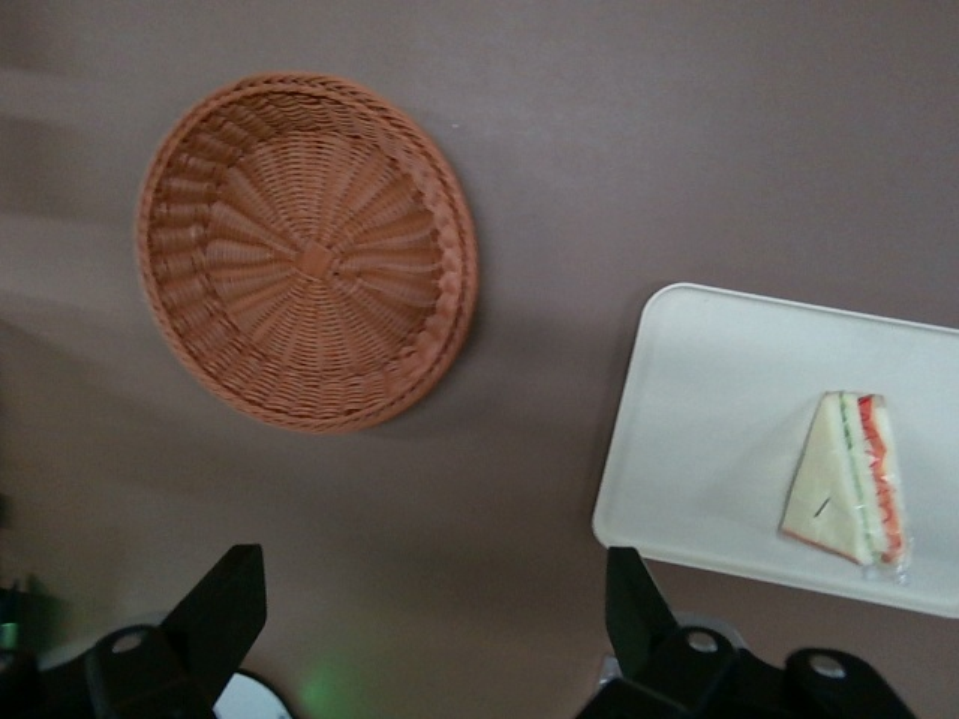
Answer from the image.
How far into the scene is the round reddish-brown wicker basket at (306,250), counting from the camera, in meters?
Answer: 0.512
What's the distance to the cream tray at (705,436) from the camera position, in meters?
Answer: 0.529
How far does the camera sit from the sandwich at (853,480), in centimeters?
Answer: 46.5
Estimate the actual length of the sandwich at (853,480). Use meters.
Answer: 0.141
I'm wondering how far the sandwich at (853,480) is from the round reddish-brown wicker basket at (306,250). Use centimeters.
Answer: 49.6
